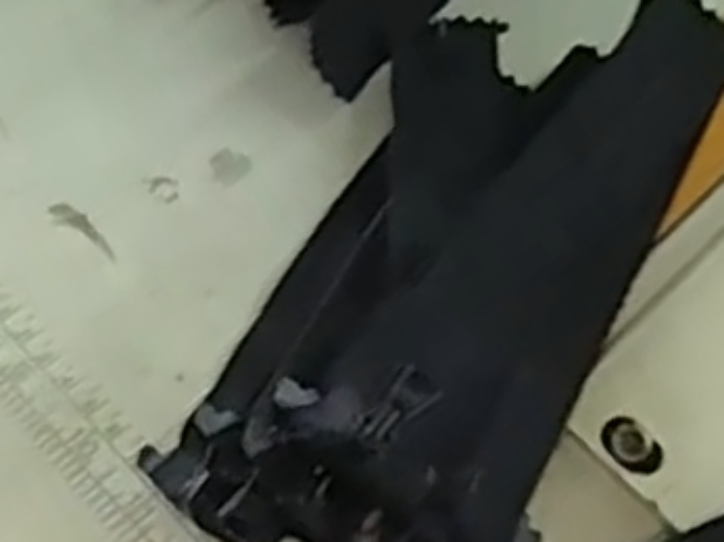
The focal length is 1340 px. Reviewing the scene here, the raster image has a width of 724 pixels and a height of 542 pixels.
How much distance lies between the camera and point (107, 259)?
1.307ft

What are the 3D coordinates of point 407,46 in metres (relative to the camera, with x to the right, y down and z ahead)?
(0.014, -0.069, 0.414)

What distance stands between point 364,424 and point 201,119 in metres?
0.130

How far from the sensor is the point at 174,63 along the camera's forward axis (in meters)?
0.429

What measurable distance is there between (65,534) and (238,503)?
48 millimetres

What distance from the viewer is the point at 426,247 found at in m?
0.362

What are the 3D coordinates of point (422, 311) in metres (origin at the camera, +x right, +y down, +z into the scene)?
(0.016, 0.011, 0.347)

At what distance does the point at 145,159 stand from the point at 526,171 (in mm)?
119

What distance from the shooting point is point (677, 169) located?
0.381 m

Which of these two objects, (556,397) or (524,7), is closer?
(556,397)

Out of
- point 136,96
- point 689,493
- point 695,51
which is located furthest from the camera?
point 136,96

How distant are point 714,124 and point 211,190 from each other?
151mm

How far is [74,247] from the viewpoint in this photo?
39.9 centimetres

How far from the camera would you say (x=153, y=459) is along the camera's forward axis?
367mm

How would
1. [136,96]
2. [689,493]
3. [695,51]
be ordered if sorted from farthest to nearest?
[136,96] > [695,51] > [689,493]

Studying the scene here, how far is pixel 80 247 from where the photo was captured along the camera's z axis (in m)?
0.399

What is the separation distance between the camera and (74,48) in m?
0.430

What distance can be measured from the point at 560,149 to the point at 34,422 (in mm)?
165

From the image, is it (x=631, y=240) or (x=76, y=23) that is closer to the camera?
(x=631, y=240)

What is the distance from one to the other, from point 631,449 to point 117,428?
0.140 metres

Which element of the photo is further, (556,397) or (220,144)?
(220,144)

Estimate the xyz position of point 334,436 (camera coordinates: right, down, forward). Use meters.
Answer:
(-0.007, 0.042, 0.337)

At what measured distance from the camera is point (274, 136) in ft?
1.361
